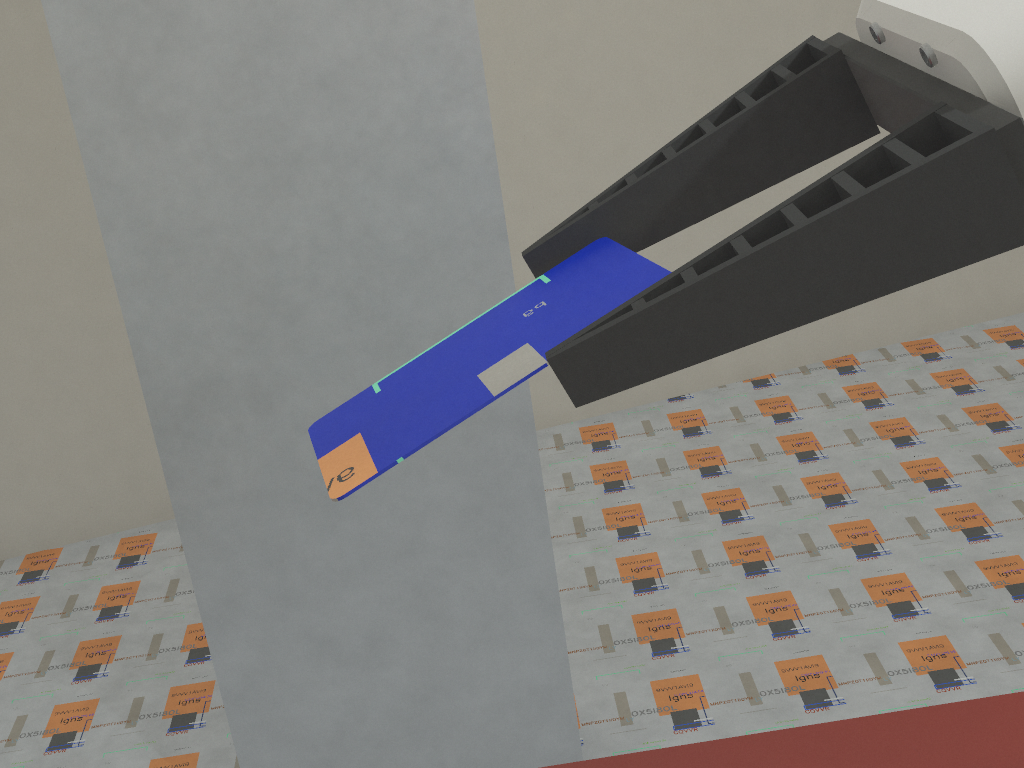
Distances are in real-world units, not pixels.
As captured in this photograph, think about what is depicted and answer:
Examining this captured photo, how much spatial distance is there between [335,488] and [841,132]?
149mm

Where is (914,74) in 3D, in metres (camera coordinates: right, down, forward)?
(0.084, -0.065, 0.293)

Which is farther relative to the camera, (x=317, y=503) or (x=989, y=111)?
(x=317, y=503)

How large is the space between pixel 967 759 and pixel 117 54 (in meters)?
1.203

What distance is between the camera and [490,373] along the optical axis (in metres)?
0.303

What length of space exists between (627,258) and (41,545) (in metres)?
2.680

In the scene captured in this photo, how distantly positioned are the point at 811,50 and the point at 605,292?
0.308 feet

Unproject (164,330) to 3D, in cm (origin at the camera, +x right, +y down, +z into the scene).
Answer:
(-39.9, -6.1, 160.8)

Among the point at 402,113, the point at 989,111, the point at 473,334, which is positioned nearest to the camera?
the point at 989,111

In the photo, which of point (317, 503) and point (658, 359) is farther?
point (317, 503)

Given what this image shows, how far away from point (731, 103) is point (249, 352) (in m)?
1.326

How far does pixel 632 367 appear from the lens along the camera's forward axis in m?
0.274

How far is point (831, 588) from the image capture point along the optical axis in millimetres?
2279

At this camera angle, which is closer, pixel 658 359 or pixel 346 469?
pixel 658 359

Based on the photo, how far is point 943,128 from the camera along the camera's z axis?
26.4 centimetres

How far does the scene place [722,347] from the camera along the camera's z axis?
0.881ft

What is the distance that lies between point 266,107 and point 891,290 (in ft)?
4.389

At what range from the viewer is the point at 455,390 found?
30.5 cm

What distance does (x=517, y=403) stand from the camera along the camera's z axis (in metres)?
1.673

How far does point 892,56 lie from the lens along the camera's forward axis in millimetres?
313

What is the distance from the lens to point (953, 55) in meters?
0.266

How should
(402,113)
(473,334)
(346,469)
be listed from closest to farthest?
(346,469), (473,334), (402,113)

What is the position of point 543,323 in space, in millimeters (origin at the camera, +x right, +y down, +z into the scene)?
(7, -13, 312)
